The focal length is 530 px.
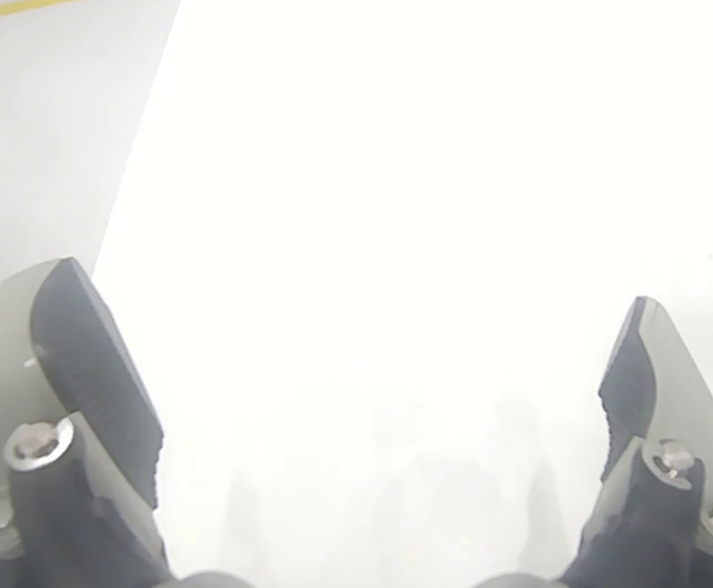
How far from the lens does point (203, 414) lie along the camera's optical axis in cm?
23.4

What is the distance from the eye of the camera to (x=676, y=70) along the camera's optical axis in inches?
12.05

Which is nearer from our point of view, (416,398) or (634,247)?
(416,398)

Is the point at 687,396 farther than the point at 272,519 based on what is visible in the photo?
No

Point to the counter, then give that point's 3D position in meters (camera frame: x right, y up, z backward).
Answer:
(455, 137), at (0.058, 0.091, -0.304)

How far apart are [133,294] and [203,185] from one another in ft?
0.26

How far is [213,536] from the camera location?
0.673 ft

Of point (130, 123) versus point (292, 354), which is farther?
point (130, 123)

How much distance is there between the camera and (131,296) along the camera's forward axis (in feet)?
0.91

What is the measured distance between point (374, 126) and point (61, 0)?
2.27m

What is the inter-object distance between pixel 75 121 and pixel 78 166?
20.7 cm

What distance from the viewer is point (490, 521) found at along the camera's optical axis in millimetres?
193

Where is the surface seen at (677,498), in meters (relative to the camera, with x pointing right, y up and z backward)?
(0.047, -0.030, -0.076)

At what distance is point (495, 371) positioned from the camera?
223mm

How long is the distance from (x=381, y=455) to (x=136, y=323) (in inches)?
5.58

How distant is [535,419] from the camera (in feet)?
0.69

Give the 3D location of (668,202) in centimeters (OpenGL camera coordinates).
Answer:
(15.6, 4.6, -25.5)

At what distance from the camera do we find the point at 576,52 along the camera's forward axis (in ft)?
1.08
